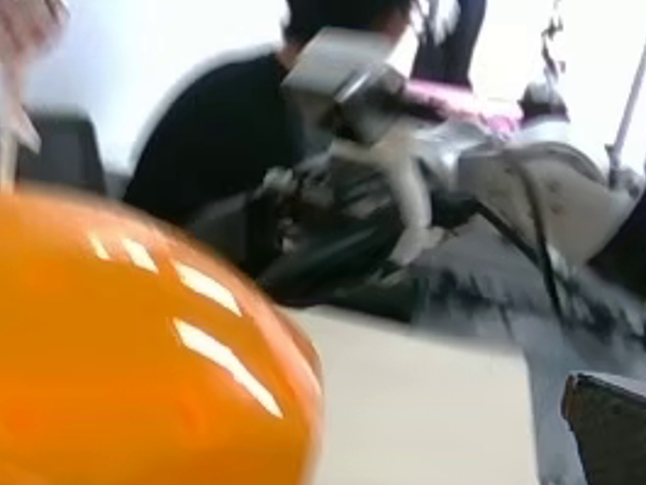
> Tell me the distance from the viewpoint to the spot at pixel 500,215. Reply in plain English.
Its depth is about 48.5 centimetres.
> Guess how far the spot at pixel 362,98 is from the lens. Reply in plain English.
I'd estimate 46.4 centimetres.
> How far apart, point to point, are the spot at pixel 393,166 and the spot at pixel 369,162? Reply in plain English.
Close to 1.2 centimetres.
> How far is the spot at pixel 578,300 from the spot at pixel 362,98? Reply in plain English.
Somewhere around 15.3 centimetres.
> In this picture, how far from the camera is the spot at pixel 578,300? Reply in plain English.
The depth is 50.8 centimetres.
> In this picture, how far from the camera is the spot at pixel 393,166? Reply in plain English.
Depth: 46.2 centimetres.
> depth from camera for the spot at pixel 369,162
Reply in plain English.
Looks like 46.5 centimetres.
